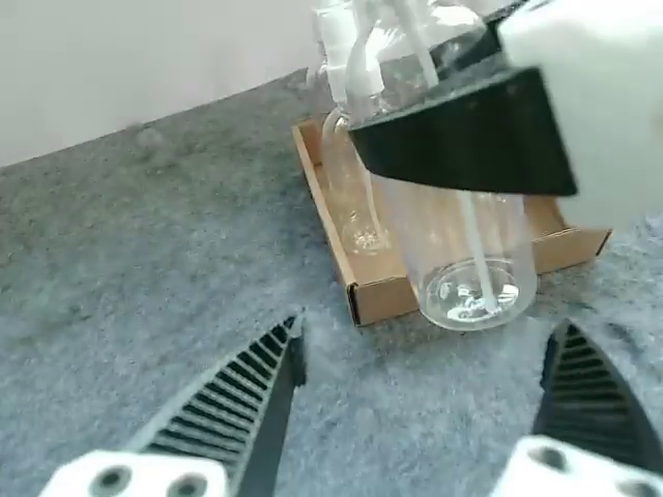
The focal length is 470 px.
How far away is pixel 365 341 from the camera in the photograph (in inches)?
10.25

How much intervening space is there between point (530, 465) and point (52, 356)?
0.961ft

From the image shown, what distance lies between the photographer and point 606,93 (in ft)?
0.24

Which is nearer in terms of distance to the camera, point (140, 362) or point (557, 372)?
point (557, 372)

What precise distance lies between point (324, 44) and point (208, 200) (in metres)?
0.17

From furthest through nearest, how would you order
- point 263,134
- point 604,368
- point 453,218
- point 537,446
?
point 263,134 → point 453,218 → point 604,368 → point 537,446

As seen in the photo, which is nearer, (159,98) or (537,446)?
(537,446)

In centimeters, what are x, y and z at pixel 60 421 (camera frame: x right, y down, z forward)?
(-14.8, 9.6, 25.6)

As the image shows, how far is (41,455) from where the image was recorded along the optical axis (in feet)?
0.81

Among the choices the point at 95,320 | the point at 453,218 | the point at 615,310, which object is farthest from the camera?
the point at 95,320

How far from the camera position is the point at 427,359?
0.25m

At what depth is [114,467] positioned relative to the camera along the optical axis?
7.4 cm

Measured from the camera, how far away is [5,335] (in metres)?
0.30

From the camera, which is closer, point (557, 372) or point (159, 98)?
point (557, 372)

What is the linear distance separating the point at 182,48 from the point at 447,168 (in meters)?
0.38

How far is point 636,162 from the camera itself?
77mm

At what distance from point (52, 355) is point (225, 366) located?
0.776ft

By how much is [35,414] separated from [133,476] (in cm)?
23.8

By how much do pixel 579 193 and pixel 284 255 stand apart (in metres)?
0.24

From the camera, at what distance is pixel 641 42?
69mm

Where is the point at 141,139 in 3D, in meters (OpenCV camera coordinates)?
(-0.169, -0.096, 0.419)

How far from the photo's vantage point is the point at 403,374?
24.5 centimetres

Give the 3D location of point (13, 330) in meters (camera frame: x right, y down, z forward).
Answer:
(-0.204, 0.054, 0.301)
